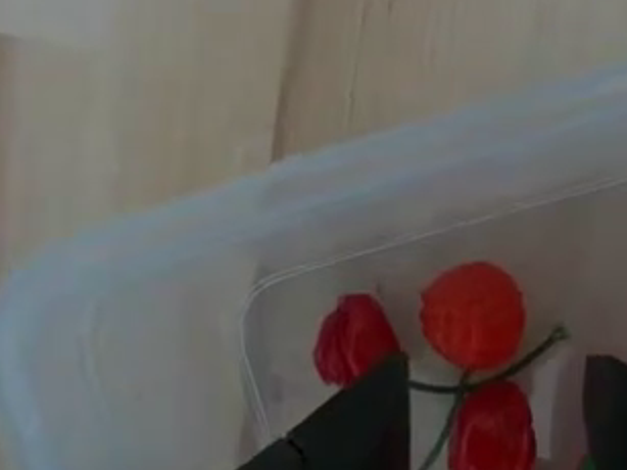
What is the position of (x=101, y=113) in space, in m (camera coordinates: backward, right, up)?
(-0.176, -0.050, 0.029)

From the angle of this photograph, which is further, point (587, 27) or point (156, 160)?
point (156, 160)

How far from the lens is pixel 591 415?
9.5 centimetres

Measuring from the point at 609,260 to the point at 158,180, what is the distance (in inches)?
4.35

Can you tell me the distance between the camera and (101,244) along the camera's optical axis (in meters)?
0.180

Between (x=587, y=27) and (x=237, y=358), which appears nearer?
(x=587, y=27)

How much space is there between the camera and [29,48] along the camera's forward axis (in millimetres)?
179

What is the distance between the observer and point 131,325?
0.181 m

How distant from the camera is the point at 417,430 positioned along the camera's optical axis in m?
0.159

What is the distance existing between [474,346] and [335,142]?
0.058m

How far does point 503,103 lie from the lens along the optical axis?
146 mm

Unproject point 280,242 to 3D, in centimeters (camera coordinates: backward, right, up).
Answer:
(-16.5, -0.7, -0.2)

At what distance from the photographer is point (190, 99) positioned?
16.8 centimetres

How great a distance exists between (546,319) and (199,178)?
0.090 m

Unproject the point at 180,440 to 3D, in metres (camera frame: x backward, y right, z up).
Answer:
(-0.180, -0.034, -0.054)

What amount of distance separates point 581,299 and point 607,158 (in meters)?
0.033

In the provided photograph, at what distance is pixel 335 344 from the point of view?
14.8cm

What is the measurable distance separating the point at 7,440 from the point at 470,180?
146mm

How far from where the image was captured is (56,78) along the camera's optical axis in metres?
0.178

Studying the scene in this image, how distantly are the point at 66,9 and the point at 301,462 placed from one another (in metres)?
0.143

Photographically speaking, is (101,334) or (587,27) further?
(101,334)
